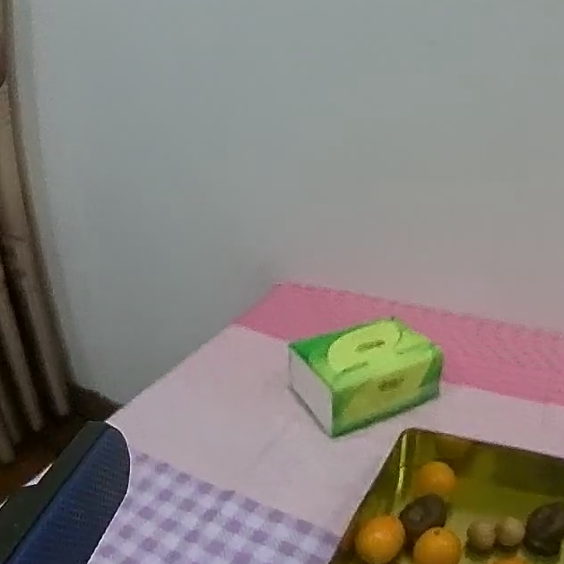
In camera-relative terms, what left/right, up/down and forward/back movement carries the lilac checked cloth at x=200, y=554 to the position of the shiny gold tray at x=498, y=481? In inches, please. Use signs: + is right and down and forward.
[+9.9, -1.4, +2.9]
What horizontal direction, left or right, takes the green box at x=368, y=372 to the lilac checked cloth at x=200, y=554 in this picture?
left
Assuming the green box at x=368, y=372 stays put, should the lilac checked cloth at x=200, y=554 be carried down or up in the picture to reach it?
up
